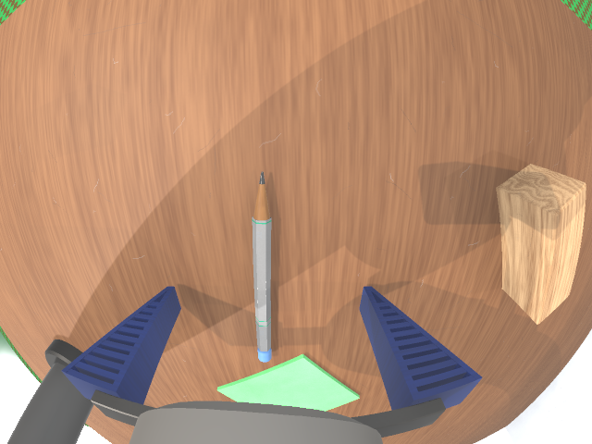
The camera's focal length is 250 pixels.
> Now determine: the tile @ (291, 387) or point (207, 121), which is farther from the camera?
Between the tile @ (291, 387) and point (207, 121), the more distant from the lens is the tile @ (291, 387).
> Where along the depth axis is point (502, 139), counting from the camera, in cm?
Point (502, 139) has a depth from the camera of 10 centimetres.
> distance from the tile @ (291, 387) to the pencil @ (262, 271), in cm?
Straight-line distance, the tile @ (291, 387) to the pencil @ (262, 271): 11 centimetres.
> What's the camera depth reading for the block @ (540, 237), in cm?
From where the picture was taken, the block @ (540, 237) is about 8 centimetres away.
> Which is at less depth: point (258, 15) or point (226, 300)?
Point (258, 15) and point (226, 300) differ in depth, and the closer of them is point (258, 15).
> Please tell me the depth of the pencil @ (262, 271) as seen from the camera. (Unit: cm)
The range from the camera to the pencil @ (262, 271) is 11 centimetres.
